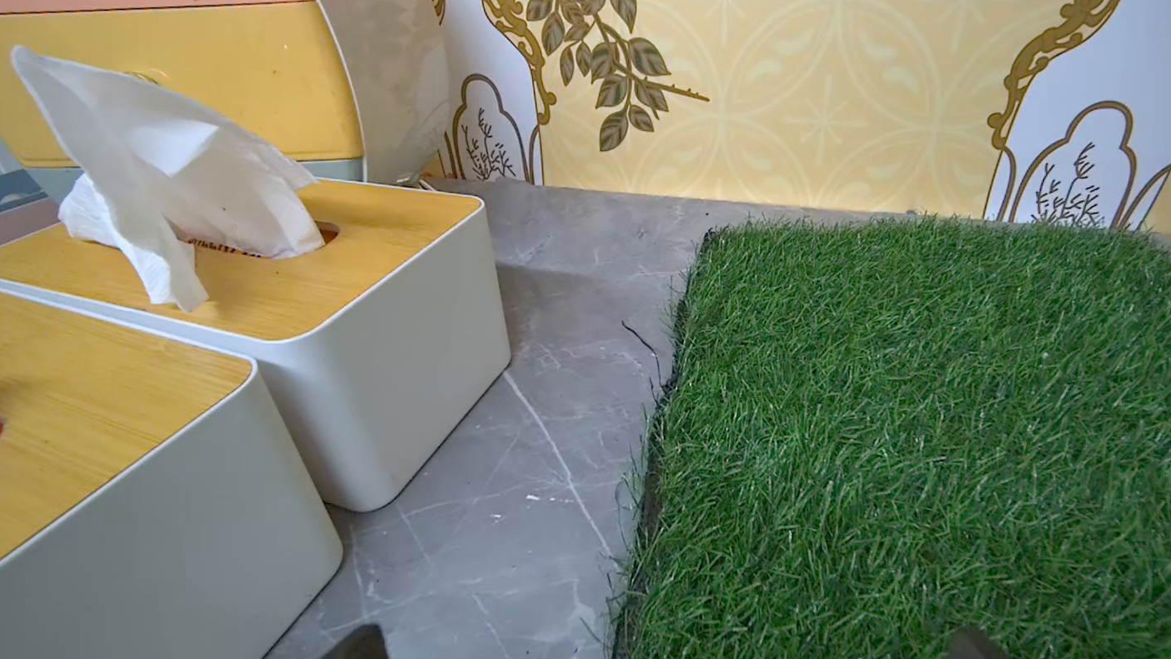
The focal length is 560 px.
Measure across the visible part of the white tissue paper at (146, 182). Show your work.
Physical size ≈ 5.7 cm
Opposite edges: (110, 244), (195, 101)
Size in pixels = sqrt((195 - 110)^2 + (244 - 101)^2) = 166 px
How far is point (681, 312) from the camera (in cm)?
37.2
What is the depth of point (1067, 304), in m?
0.344
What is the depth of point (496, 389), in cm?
32.3
